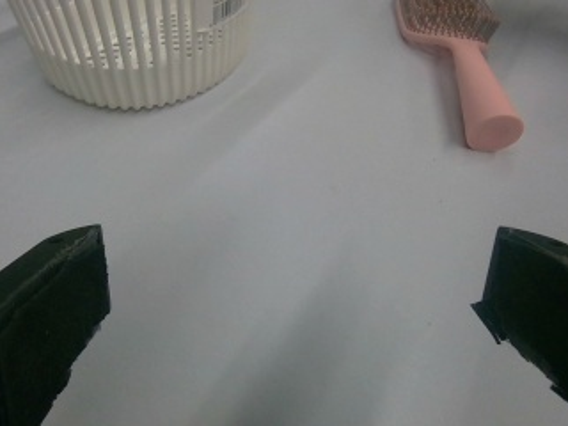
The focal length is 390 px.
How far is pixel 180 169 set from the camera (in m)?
0.213

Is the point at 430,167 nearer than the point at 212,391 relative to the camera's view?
No

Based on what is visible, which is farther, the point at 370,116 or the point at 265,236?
the point at 370,116

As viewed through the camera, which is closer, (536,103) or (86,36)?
(86,36)

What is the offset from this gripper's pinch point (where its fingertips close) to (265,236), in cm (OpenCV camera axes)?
(-1.2, 0.4, 7.9)

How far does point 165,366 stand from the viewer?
14.8cm

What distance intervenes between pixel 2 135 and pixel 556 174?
335 millimetres

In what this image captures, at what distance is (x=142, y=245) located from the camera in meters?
0.180

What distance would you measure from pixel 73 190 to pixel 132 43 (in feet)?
0.276

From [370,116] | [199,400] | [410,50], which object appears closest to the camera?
[199,400]

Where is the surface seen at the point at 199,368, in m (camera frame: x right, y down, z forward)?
(-0.033, 0.061, 0.150)

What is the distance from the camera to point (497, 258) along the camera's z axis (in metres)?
0.087

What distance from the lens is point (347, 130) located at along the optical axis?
25.2 centimetres

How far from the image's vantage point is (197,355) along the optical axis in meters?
0.153

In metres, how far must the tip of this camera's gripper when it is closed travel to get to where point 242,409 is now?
0.074

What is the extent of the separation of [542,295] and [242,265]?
12.5cm

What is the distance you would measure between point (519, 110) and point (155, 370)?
296 millimetres

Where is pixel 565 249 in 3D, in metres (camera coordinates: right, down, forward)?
(0.055, 0.007, 0.078)

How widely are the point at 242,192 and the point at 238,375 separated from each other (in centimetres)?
9.5

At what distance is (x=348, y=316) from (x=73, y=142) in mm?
178

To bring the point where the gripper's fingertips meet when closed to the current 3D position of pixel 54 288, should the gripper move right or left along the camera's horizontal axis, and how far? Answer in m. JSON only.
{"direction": "left", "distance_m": 0.043}

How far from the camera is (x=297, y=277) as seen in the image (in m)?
0.181

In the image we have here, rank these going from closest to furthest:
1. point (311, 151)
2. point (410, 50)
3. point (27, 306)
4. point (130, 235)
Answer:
point (27, 306)
point (130, 235)
point (311, 151)
point (410, 50)

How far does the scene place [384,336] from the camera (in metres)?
0.169

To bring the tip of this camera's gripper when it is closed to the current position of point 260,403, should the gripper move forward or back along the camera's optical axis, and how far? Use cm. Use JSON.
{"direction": "forward", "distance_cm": 3.1}

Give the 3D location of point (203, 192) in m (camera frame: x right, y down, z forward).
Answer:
(-0.044, -0.011, 0.205)

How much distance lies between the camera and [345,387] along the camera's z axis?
6.04 inches
